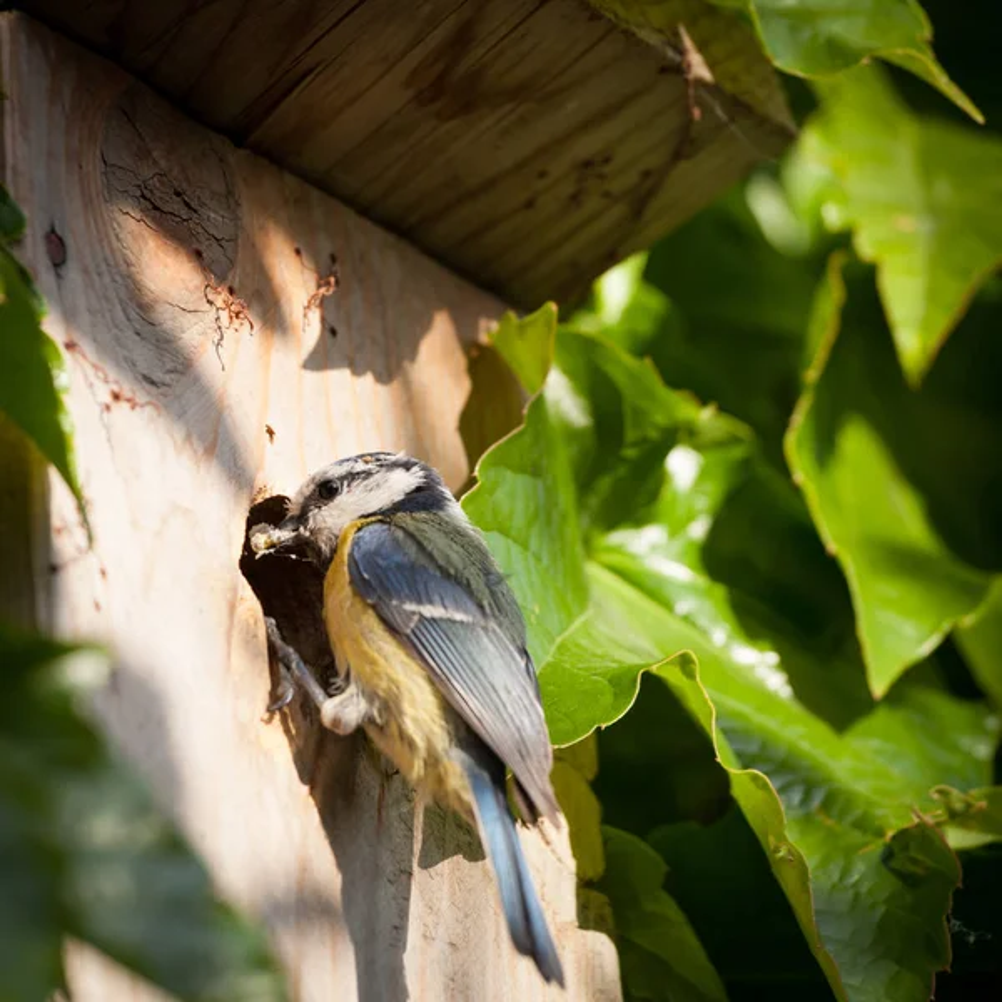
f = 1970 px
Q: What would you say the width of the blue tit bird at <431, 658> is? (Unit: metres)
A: roughly 0.038 m
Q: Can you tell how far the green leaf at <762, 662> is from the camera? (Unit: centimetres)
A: roughly 42.2 cm
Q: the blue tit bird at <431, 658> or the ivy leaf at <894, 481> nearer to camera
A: the blue tit bird
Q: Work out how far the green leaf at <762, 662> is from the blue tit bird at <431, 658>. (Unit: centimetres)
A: roughly 10.8 cm
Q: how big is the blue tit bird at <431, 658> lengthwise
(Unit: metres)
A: roughly 0.098 m
